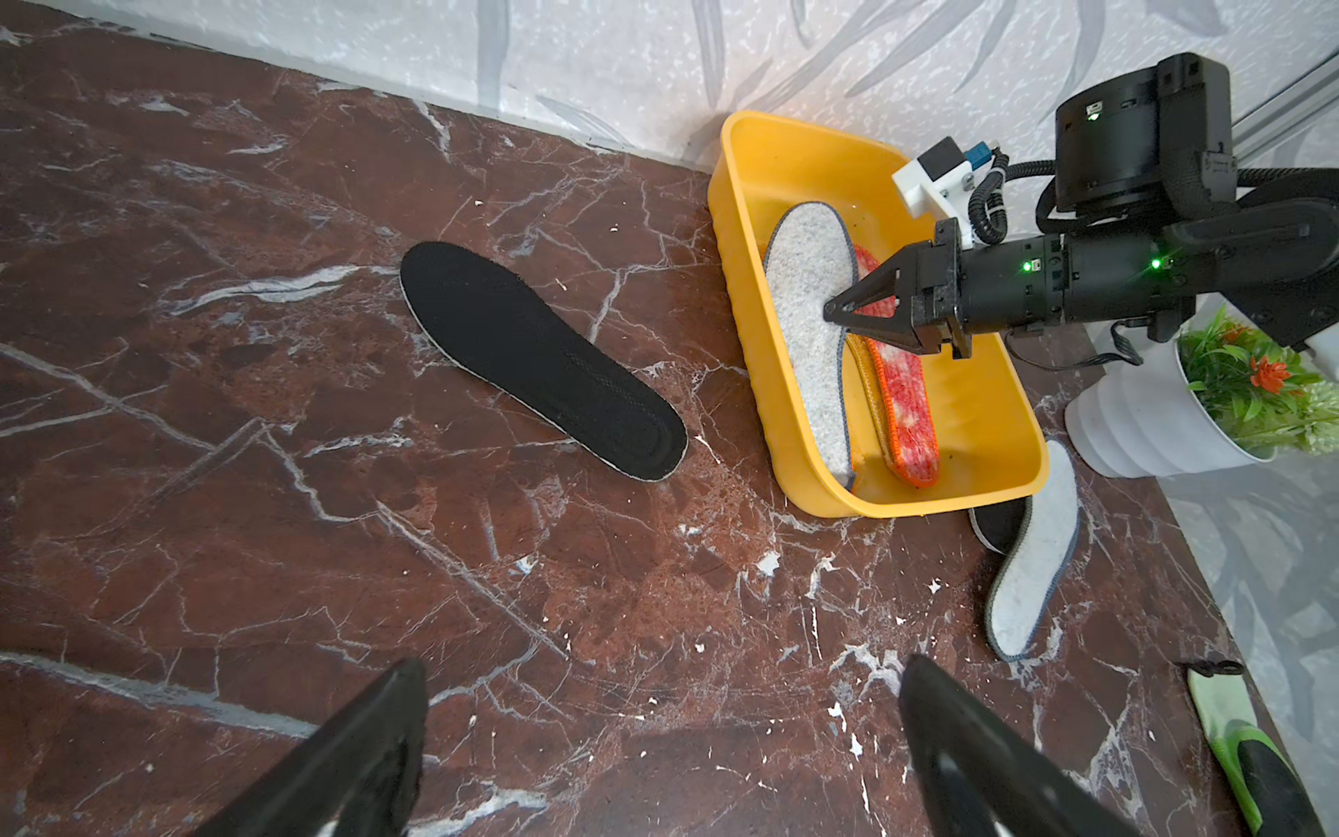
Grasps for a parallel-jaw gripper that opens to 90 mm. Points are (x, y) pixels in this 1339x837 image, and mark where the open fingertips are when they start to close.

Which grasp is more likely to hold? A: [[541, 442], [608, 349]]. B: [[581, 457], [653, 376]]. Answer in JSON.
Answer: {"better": "A", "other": "off_balance"}

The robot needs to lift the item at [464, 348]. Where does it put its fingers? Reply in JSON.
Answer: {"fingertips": [[496, 410], [577, 325]]}

